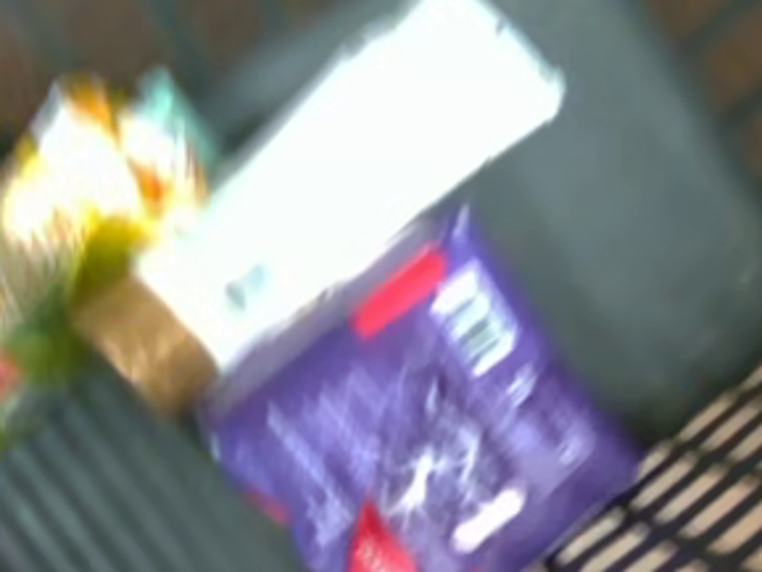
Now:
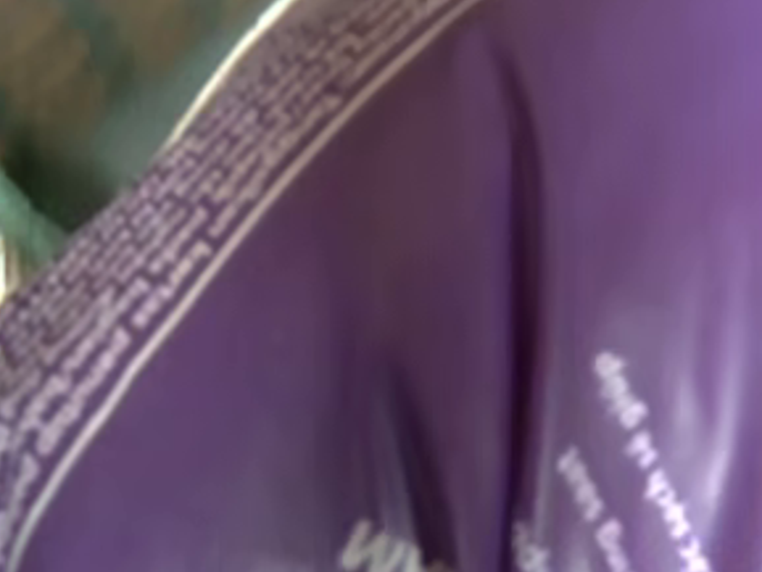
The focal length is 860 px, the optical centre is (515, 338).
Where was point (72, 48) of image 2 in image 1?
out of view
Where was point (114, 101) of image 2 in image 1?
[258, 32]
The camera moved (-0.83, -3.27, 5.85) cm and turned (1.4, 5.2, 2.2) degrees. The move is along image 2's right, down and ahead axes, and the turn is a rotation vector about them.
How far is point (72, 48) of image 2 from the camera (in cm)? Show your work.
Match in image 1: out of view, so can't triangulate
Depth by eye ~ 24.0 cm
